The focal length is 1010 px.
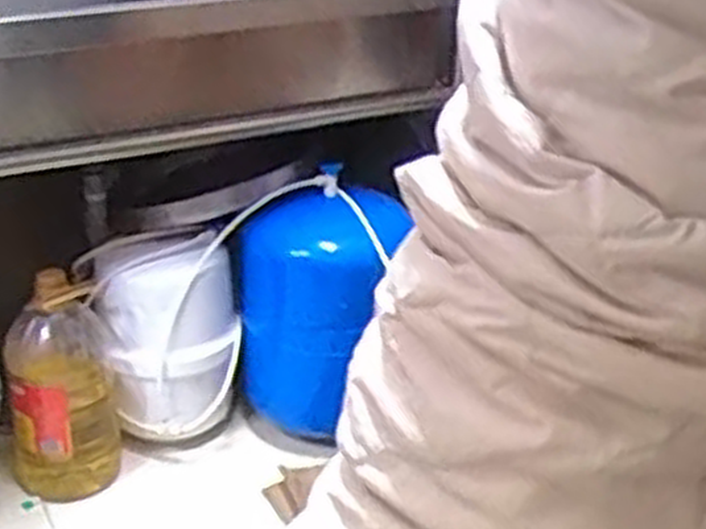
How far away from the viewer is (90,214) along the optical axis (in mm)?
1651

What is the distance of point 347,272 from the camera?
5.375 feet

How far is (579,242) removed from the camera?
19.6cm

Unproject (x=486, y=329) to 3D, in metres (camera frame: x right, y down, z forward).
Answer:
(0.028, 0.014, 0.220)

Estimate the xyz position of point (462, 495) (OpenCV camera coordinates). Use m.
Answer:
(0.025, 0.052, 0.235)

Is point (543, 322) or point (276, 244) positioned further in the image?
point (276, 244)

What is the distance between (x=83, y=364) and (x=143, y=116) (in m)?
0.420

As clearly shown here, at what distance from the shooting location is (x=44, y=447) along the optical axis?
1566 millimetres

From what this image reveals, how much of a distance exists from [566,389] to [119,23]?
3.727ft

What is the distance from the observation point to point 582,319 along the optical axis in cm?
20.6

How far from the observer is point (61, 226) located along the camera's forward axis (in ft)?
5.318

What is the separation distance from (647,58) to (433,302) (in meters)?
0.076

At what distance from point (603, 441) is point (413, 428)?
4.5 centimetres

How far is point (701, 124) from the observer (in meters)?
0.185

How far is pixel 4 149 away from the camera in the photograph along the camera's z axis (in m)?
1.336

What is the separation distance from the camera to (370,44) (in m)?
1.573

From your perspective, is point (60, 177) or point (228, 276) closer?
point (60, 177)

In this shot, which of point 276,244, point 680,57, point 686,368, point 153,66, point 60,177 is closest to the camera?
point 680,57

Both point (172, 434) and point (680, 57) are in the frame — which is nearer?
point (680, 57)

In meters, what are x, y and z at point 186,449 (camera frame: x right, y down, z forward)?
(-0.286, 0.316, 1.731)

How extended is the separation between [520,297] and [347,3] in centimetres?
132.5

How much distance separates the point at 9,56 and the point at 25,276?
0.569 metres

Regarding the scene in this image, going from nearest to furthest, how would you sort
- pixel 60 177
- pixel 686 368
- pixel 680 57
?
pixel 680 57 → pixel 686 368 → pixel 60 177
